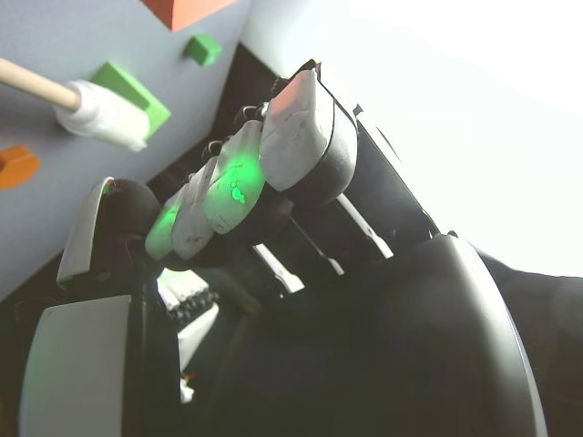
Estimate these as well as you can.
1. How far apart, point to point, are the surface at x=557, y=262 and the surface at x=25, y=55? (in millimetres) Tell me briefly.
Approximately 996 mm.
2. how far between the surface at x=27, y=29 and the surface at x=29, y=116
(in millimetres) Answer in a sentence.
It comes to 105 mm.
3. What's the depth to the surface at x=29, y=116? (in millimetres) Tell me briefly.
Estimated at 301 mm.
